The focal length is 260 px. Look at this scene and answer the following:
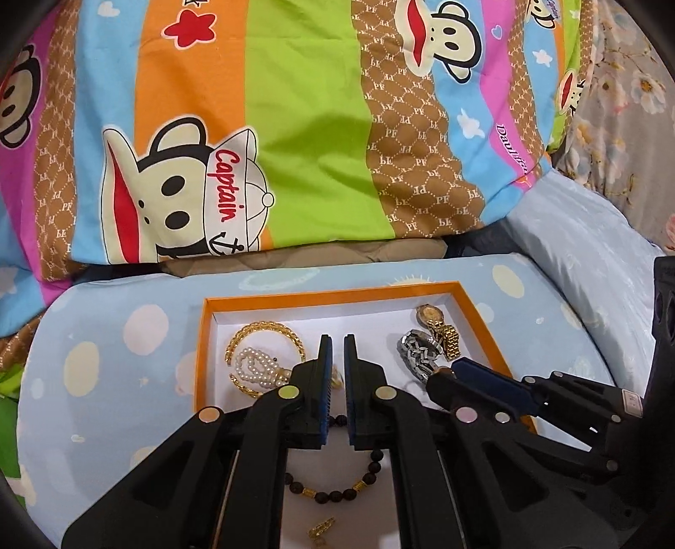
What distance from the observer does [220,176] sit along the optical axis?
25.7 centimetres

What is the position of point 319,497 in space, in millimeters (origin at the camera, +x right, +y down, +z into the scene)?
(-10, 129, 109)

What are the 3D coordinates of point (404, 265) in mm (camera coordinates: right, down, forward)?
(70, -9, 265)

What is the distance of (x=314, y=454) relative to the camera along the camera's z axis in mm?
132

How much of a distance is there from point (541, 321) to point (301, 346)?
26.5 cm

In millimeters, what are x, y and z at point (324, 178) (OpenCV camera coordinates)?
(-16, -117, 305)

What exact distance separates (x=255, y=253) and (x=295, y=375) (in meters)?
0.210

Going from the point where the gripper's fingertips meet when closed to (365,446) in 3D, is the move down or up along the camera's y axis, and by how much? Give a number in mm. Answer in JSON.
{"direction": "down", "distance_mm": 19}

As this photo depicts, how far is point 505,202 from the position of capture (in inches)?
12.87

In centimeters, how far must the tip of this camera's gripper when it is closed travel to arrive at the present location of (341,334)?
6.5

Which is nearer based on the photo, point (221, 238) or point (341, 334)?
point (341, 334)

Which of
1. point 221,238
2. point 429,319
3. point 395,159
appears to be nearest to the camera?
point 429,319

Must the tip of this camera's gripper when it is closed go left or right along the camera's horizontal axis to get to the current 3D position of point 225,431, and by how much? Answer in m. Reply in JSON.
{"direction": "left", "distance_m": 0.034}

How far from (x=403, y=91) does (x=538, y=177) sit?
1.338 ft

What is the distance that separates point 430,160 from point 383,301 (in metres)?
0.238

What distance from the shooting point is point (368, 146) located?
0.302 metres

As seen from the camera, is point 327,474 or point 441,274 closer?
point 327,474

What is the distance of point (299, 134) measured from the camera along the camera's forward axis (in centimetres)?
26.4

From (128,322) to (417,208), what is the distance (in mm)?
353

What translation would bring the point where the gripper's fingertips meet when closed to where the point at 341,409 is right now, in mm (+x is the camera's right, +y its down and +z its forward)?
(3, 54, 25)

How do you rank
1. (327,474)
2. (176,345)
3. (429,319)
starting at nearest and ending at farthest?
(327,474) < (176,345) < (429,319)

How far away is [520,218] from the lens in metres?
0.316

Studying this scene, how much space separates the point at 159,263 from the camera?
0.252 m

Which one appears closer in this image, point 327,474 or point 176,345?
point 327,474

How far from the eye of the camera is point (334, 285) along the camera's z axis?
0.753 ft

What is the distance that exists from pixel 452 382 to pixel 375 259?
230mm

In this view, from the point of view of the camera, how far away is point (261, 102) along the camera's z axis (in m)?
0.237
